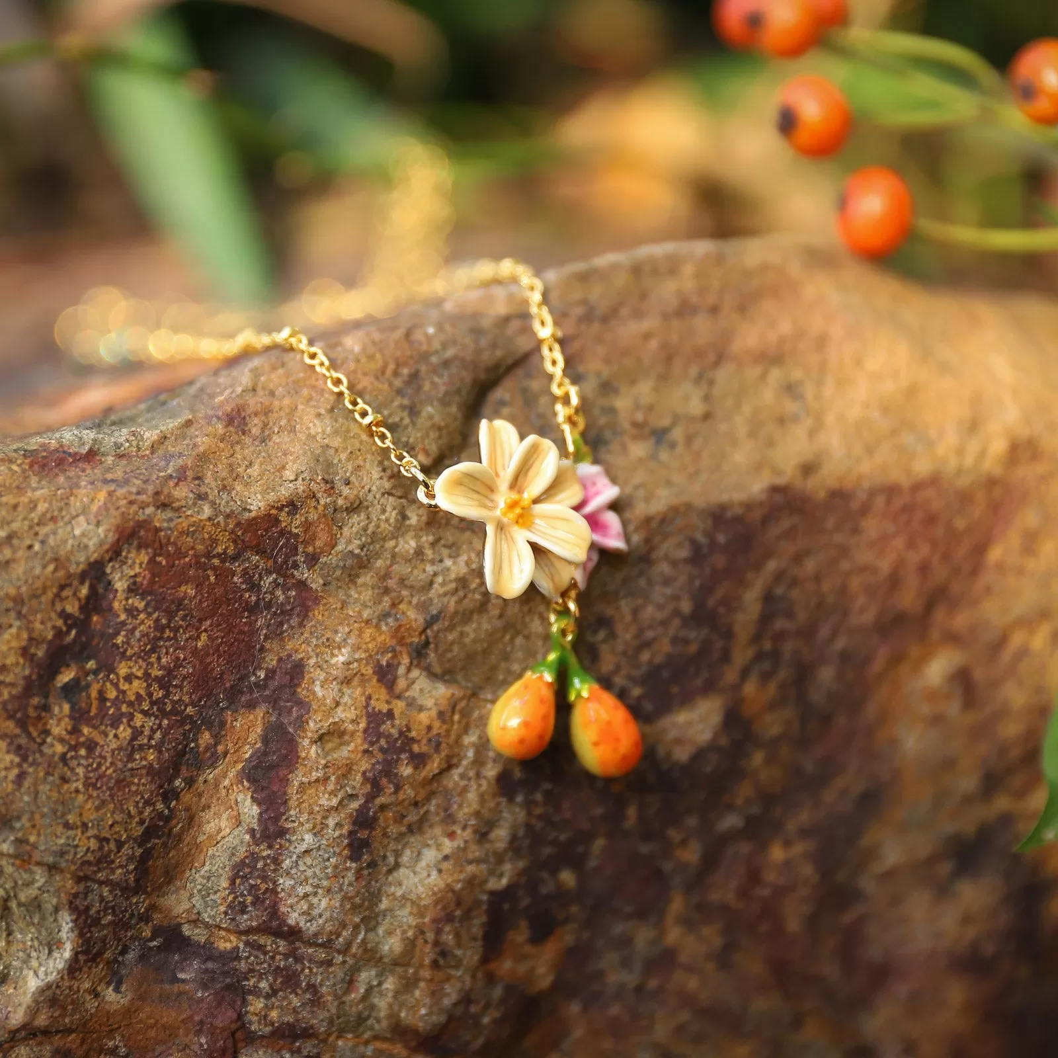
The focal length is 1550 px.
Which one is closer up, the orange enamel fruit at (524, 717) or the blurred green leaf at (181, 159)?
The orange enamel fruit.
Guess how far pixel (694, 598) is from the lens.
14.8 cm.
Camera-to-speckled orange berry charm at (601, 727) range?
14.0 cm.
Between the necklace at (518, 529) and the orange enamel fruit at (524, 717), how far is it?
1.7 cm.
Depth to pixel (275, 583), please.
13.8 cm.
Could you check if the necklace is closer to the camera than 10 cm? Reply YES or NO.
NO.
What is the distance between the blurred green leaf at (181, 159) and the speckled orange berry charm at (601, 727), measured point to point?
13.4 cm.
